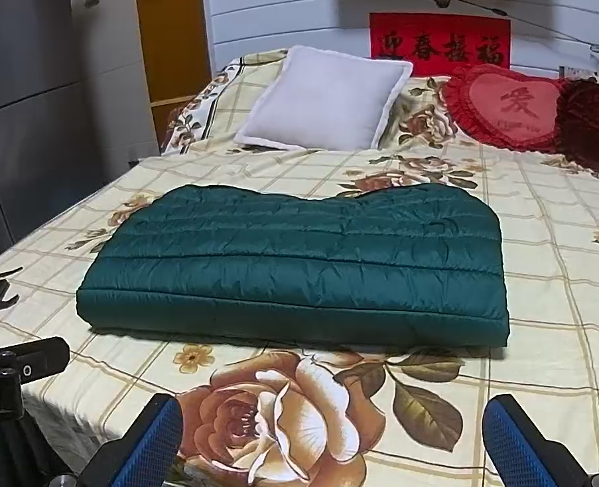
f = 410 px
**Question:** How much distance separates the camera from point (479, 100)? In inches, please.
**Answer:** approx. 47.3 inches

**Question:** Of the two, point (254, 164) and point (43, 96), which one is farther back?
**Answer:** point (43, 96)

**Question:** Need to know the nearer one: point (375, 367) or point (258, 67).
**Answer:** point (375, 367)

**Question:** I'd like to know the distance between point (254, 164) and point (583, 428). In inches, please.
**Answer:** approx. 33.9 inches

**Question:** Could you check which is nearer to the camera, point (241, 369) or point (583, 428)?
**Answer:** point (583, 428)

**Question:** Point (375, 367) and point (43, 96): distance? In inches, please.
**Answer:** approx. 61.9 inches

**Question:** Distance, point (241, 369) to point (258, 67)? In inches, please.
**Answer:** approx. 48.0 inches

